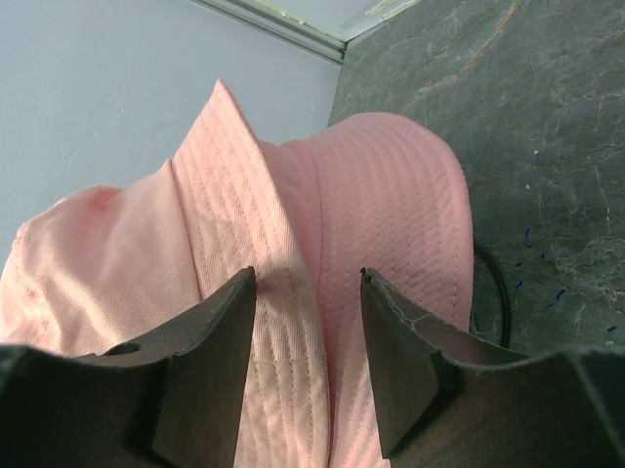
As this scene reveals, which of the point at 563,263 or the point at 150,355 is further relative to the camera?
the point at 563,263

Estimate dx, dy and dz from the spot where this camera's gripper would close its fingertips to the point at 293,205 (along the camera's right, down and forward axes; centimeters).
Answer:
(-0.6, -3.0, 1.5)

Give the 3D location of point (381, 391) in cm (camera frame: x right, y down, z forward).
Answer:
(2.0, 4.5, 10.8)

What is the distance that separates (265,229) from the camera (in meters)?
0.149

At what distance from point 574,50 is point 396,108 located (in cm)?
20.1

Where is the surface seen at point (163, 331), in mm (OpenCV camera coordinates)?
(-34, 22, 86)

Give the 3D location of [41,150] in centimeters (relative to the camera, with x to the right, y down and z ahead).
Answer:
(-38.7, -12.1, 53.9)

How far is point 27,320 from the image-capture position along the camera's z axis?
0.157 meters

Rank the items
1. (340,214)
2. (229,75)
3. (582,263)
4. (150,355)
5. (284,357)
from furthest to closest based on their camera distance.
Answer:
(229,75) > (582,263) > (340,214) > (284,357) > (150,355)

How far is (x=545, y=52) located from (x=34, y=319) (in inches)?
13.51

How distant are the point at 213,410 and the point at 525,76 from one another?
1.008ft

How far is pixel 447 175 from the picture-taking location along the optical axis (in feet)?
0.553

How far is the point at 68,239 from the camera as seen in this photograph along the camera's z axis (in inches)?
6.40

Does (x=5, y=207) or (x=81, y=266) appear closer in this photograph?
(x=81, y=266)

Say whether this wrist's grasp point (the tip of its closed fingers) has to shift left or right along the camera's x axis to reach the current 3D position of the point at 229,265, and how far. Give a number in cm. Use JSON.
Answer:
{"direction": "left", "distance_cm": 3.1}

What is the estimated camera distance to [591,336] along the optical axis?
20.3 centimetres

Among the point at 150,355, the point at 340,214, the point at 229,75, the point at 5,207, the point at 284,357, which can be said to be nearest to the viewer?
the point at 150,355

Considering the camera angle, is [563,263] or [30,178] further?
[30,178]

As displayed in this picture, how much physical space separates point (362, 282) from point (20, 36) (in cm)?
62.3

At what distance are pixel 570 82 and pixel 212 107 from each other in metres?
0.228

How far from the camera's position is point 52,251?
6.15 inches

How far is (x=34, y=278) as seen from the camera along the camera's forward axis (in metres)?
0.152

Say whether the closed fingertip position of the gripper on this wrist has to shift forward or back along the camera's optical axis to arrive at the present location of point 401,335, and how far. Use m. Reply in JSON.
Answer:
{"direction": "back", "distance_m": 0.064}

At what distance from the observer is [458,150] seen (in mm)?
327

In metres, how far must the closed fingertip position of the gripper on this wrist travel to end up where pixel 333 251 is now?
0.018

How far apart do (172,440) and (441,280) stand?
0.389ft

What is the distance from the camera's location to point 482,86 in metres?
0.316
